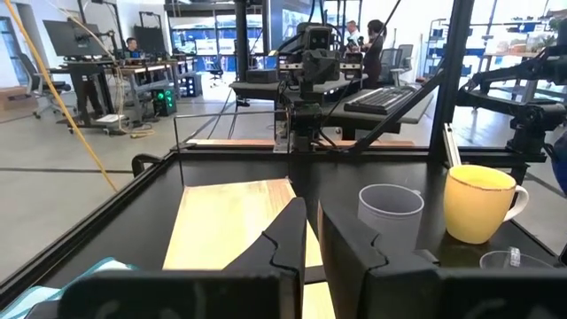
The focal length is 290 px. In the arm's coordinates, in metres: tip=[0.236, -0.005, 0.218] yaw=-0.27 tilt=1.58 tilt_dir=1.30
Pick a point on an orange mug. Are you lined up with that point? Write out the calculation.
Orange mug: at (481, 189)
Spot straight below the gripper: below the image
Offset right in the image ≈ 0.263 m
Offset up in the image ≈ 0.269 m
Image right, in the arm's axes = (cos(yaw), sin(yaw)) = (cos(-0.27), sin(-0.27)) = (0.964, -0.267)
Image up, in the arm's axes = (-sin(yaw), cos(yaw)) = (0.267, 0.964)
Move = offset right * image right + offset up * image up = 0.263 * (0.964, -0.267) + 0.269 * (0.267, 0.964) = (0.325, 0.189) m
Target = tip + move = (0.236, -0.005) + (0.325, 0.189) = (0.561, 0.184) m
Distance to move = sqrt(0.325^2 + 0.189^2) = 0.376 m
Lined up (within 0.02 m)? 0.376 >= 0.02, so no
